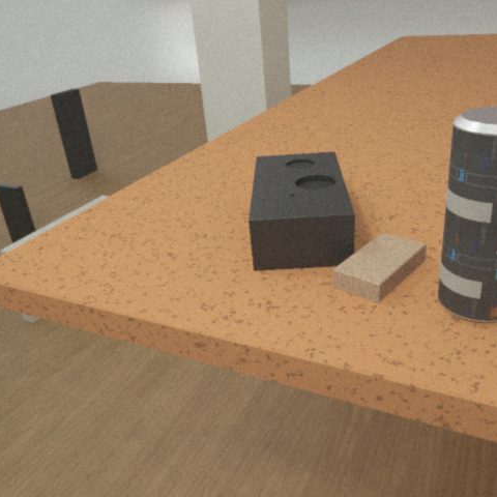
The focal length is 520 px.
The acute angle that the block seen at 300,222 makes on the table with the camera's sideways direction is 87 degrees.
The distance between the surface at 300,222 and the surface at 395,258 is 0.08 metres.
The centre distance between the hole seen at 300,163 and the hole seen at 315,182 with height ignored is 0.06 metres.
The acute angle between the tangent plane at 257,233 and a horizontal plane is 90 degrees.
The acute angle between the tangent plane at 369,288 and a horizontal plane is 89 degrees.
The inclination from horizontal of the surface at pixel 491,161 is 90 degrees.
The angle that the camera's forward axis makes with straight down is 63 degrees.
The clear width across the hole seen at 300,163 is 0.03 metres.
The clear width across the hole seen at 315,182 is 0.04 metres.
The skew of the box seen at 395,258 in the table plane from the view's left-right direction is 48 degrees.
